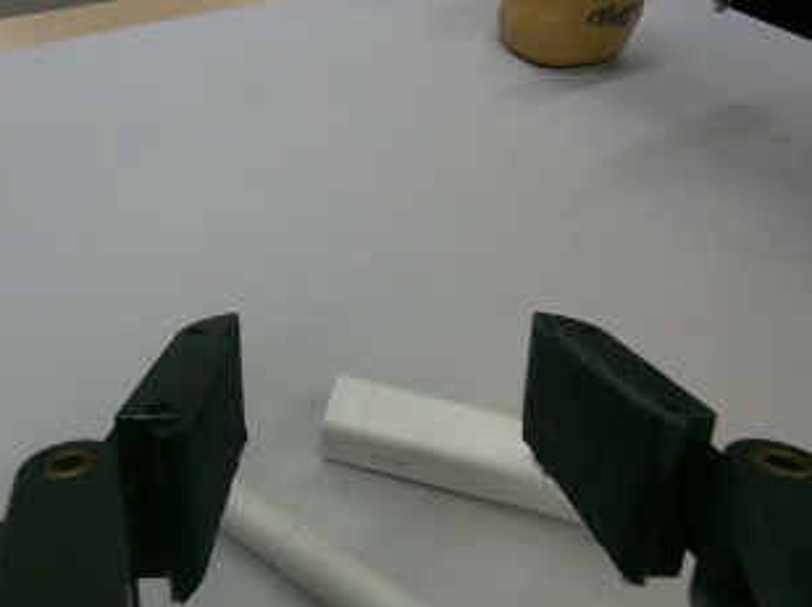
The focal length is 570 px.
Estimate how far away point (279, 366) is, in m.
0.195
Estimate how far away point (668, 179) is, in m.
0.288
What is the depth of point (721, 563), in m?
0.065
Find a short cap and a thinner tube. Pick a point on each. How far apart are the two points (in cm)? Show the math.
Short cap: pixel (345, 419), depth ≈ 16.0 cm
Thinner tube: pixel (335, 566), depth ≈ 14.3 cm
Offset across the image ≈ 3.4 cm
Depth offset = 16.0 - 14.3 = 1.7 cm
Straight-line distance = sqrt(offset across the image^2 + depth offset^2) = sqrt(3.4^2 + 1.7^2) = 3.8 cm
